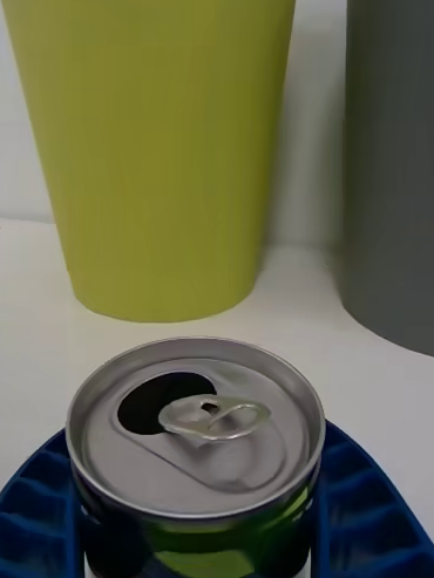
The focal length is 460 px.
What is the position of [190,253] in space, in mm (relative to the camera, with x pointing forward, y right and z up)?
(308, -18, 24)

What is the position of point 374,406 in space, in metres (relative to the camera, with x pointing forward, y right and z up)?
(0.255, 0.085, -0.063)

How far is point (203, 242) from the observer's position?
307 mm

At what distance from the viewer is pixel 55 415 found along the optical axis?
9.52 inches

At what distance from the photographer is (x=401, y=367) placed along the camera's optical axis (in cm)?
28.7

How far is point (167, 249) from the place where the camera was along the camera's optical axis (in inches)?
11.87

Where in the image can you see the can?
(199, 459)

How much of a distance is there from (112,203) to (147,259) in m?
0.04

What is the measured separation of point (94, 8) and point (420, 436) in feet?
0.89

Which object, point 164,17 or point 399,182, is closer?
point 164,17

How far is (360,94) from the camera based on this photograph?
274 millimetres

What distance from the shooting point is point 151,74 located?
0.24 m

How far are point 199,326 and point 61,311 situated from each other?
0.353ft

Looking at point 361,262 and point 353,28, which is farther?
point 361,262

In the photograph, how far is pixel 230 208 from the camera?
30.5cm

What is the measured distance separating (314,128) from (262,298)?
171mm

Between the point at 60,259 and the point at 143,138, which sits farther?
the point at 60,259

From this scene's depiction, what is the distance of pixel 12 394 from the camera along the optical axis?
25.6cm
